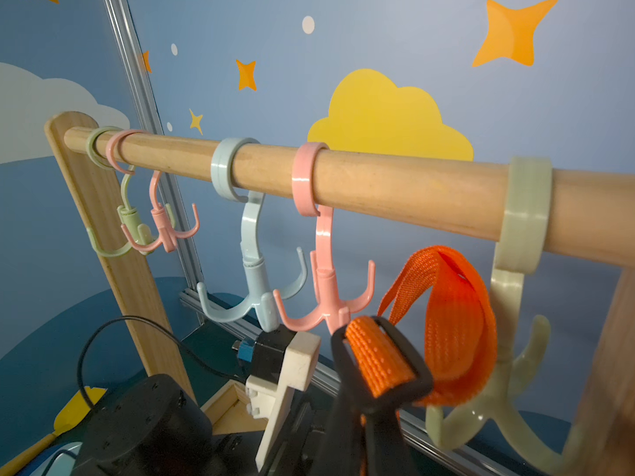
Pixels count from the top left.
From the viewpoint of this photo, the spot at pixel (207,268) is 89.9 cm away.
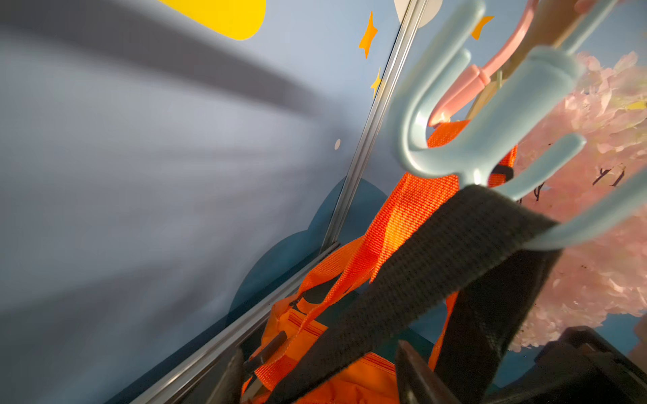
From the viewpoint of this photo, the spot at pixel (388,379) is 32.3 cm away.
